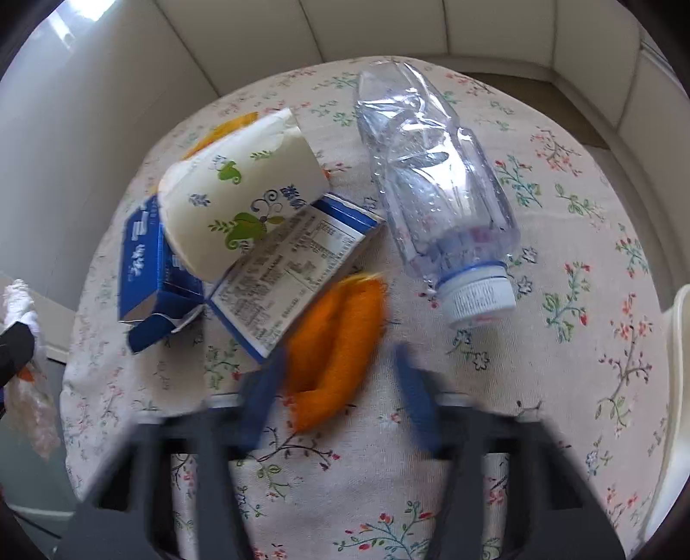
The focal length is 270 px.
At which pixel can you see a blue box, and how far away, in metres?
[142,266], 0.144 metres

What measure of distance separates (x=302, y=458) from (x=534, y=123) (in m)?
0.300

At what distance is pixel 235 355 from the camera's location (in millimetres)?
146

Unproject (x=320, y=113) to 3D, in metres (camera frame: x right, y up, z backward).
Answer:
(-0.018, 0.157, -0.208)

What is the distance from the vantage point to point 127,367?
168mm

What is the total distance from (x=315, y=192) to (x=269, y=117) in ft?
0.150

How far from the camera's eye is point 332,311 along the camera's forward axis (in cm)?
12.1

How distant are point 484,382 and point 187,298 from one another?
17.8 cm

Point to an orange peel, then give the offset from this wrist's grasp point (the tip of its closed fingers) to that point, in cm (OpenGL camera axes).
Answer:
[340, 327], offset (-0.1, 1.7, 1.0)

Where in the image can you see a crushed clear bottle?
(435, 180)

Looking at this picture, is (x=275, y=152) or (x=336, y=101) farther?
(x=336, y=101)

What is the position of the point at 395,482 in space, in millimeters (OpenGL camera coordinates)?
(26, -93, -98)

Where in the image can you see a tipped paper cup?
(240,194)

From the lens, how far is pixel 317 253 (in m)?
0.135

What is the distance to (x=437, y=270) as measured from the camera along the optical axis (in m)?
0.098

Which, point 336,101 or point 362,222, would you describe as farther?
point 336,101

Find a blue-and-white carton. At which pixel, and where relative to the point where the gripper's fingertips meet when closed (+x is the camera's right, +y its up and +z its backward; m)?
[293,266], offset (-0.025, 0.046, -0.007)

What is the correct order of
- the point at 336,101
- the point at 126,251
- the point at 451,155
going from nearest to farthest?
the point at 451,155, the point at 126,251, the point at 336,101

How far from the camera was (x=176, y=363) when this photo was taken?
0.156 metres

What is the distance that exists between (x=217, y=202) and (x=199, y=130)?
26.4cm

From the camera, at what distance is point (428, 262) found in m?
0.100

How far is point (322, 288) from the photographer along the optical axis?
0.129 m
